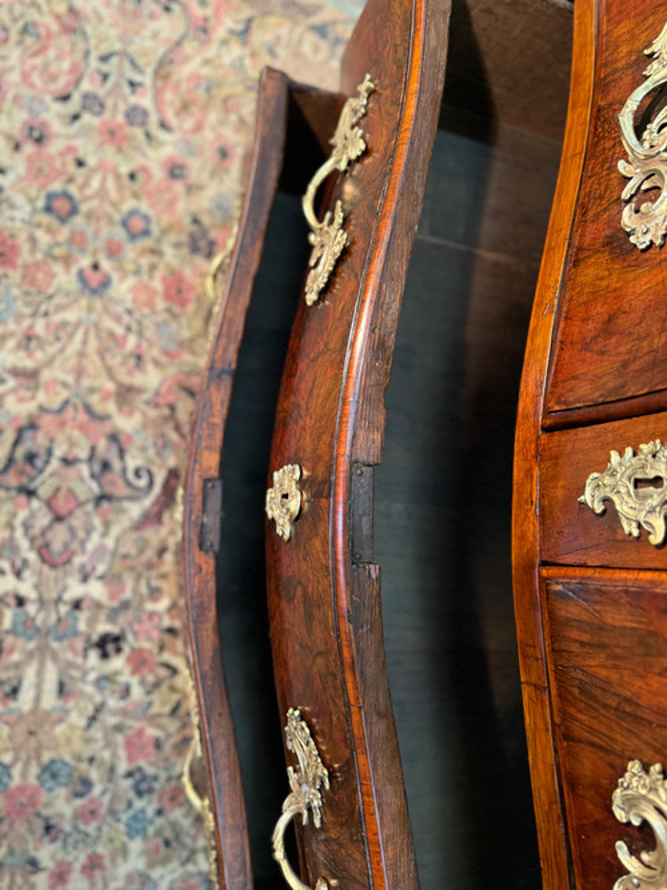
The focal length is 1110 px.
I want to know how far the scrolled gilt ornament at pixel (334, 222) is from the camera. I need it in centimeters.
78.9 centimeters.
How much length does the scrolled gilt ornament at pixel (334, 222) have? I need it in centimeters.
17.0 centimeters.
